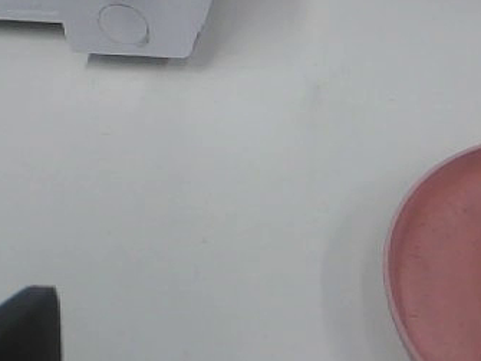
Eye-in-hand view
Relative to the hand, does the pink plate near column 454, row 253 fall on the left or right?
Answer:
Right
Robot, how far forward along the tool axis is the pink plate near column 454, row 253 from your fingertips (centimetres)? Write numbers in words.
Answer:
Twenty-seven centimetres
